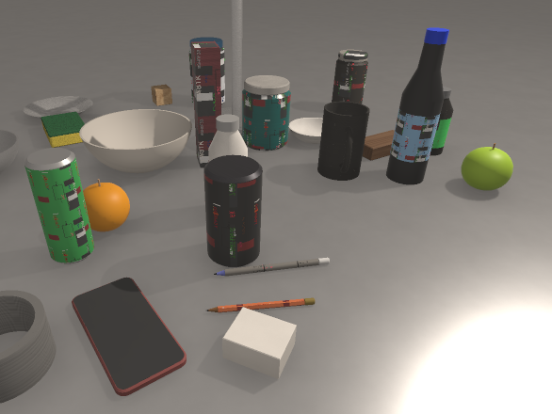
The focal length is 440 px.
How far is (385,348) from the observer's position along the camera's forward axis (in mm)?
432

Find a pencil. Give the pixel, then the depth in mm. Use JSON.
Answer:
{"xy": [263, 305], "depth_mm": 463}

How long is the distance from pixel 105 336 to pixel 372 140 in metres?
0.585

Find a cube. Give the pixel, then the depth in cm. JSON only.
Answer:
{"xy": [161, 95], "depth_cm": 101.1}

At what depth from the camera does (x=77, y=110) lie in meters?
0.963

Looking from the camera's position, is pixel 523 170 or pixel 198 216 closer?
pixel 198 216

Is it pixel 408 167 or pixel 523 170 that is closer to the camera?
pixel 408 167

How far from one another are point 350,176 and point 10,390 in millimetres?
553

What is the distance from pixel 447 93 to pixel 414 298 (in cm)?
43.8

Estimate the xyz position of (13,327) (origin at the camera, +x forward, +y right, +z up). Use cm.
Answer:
(41.5, -26.3, -12.1)

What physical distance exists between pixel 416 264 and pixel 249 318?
239 millimetres

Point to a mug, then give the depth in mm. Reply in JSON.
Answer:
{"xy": [338, 137], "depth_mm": 693}

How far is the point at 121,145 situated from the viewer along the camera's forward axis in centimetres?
78.1

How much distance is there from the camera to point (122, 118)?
2.586ft

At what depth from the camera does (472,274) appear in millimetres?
538

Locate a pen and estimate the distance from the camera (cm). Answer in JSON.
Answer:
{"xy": [273, 266], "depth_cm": 51.8}

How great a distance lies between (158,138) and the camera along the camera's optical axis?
800mm

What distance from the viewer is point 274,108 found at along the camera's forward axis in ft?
2.542

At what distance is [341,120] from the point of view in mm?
678

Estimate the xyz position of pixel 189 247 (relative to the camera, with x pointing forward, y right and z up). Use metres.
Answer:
(0.552, -0.111, -0.053)
